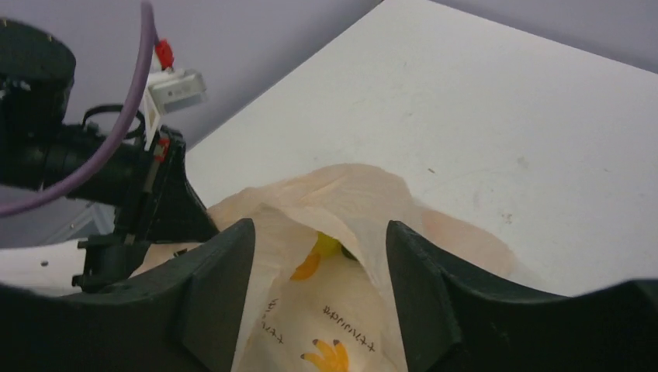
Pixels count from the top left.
Give the depth of the surface at column 642, row 137 relative to the camera. In cm, please. Leave out the unit. -> 46.3
The surface at column 201, row 26 and the surface at column 434, row 298: which is further from the camera? -> surface at column 201, row 26
the camera and the surface at column 424, row 156 less than 32 cm apart? Yes or no? -> no
I'd like the distance from the camera to the surface at column 292, row 53. In cm, please. Leave out the unit. -> 76.9
the depth at the surface at column 425, row 71? In cm, please. Leave out the unit. -> 63.6
The surface at column 60, row 115 — depth? In cm, please. Leave out the unit. -> 22.3
Could you tell me how far apart the surface at column 292, row 53 and the surface at column 424, row 156 really are? In cm, please. Leave out the unit. -> 42.0
So how far is the surface at column 60, row 115 from the surface at column 201, row 26? In cm, please. Leave out the unit. -> 46.0
